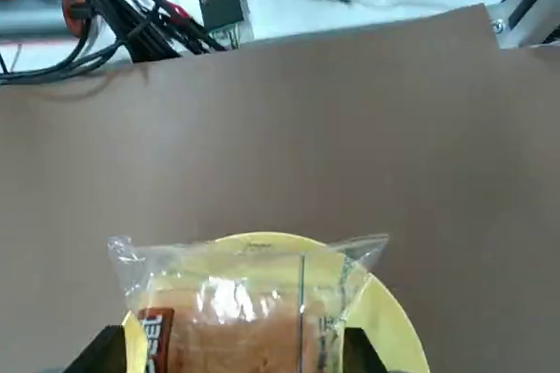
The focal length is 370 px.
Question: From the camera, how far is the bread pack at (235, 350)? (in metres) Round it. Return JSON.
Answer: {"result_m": 0.15}

